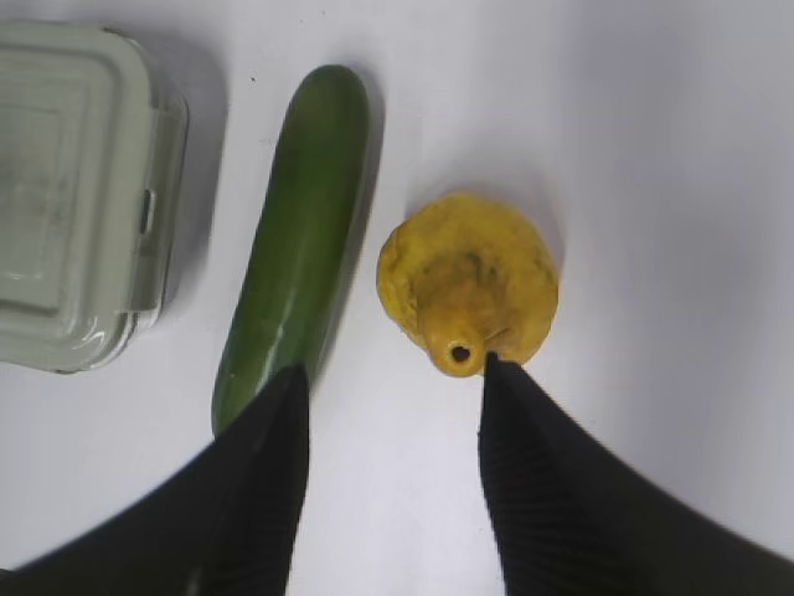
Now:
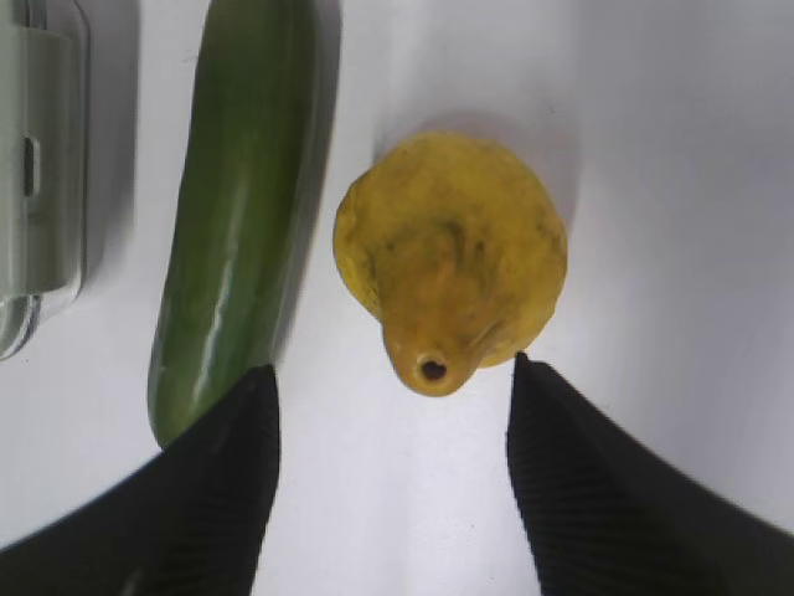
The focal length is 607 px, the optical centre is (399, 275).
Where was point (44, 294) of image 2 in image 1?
[140, 313]
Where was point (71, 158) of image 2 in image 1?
[171, 208]
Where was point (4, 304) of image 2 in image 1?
[113, 317]
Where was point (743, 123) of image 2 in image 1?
[690, 196]
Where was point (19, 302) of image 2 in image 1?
[123, 316]
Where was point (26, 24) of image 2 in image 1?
[155, 107]
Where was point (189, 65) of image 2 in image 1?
[264, 143]
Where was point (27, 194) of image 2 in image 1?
[142, 232]
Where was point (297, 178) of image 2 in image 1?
[348, 227]
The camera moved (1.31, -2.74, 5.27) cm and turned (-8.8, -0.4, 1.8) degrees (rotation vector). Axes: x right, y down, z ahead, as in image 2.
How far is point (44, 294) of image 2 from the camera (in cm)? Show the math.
Match in image 1: (140, 313)
Lens distortion: small
With the camera's turn undone = (140, 313) rotated by (8.8, 0.4, -1.8) degrees = (145, 228)
Disparity in x = 145 − 44 = 101 px
Pixels from centre = 145 − 399 = -254 px
Depth = (focal length × move right − pixels from centre × move ahead) ÷ disparity = (607 × 1.31 − (-254) × 5.27) ÷ 101 = (795.17 − (-1338.58)) ÷ 101 = 2133.75 ÷ 101 = 21.1 cm
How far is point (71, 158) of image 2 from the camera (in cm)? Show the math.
Match in image 1: (171, 208)
Lens distortion: small
With the camera's turn undone = (171, 208) rotated by (8.8, 0.4, -1.8) degrees = (166, 119)
Disparity in x = 166 − 71 = 95 px
Pixels from centre = 166 − 399 = -233 px
Depth = (focal length × move right − pixels from centre × move ahead) ÷ disparity = (607 × 1.31 − (-233) × 5.27) ÷ 95 = (795.17 − (-1227.91)) ÷ 95 = 2023.08 ÷ 95 = 21.3 cm
